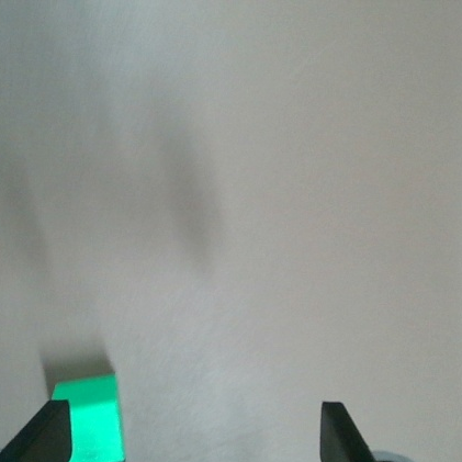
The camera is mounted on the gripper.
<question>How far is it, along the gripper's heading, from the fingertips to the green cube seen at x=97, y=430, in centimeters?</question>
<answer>~6 centimeters.</answer>
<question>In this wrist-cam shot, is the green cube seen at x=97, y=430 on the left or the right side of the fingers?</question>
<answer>Left.</answer>
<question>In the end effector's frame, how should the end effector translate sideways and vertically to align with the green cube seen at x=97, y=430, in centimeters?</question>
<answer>Left: 6 centimeters and down: 3 centimeters.</answer>
